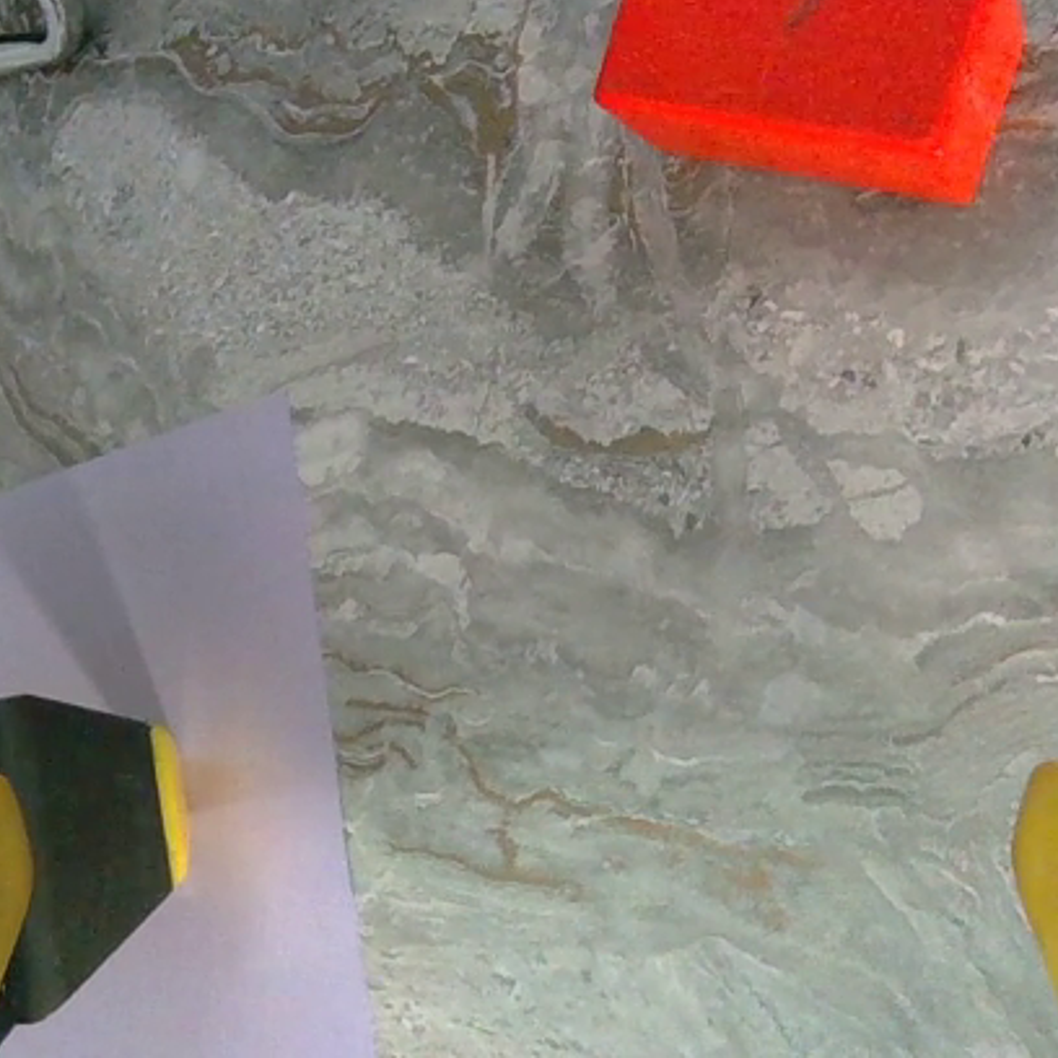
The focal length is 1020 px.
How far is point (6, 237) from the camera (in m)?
0.316
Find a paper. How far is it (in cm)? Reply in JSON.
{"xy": [136, 584], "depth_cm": 27.1}
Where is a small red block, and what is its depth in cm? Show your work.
Location: (851, 66)
Edge pixels: (618, 16), (1008, 86)
Apparent size = √((1008 − 618)² + (86 − 16)²) = 396 px
Actual size ≈ 6.4 cm
Depth = focal length × actual size / apparent size = 1020 × 6.4 / 396 = 16.5 cm
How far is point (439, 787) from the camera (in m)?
0.215
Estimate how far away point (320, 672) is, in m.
0.235
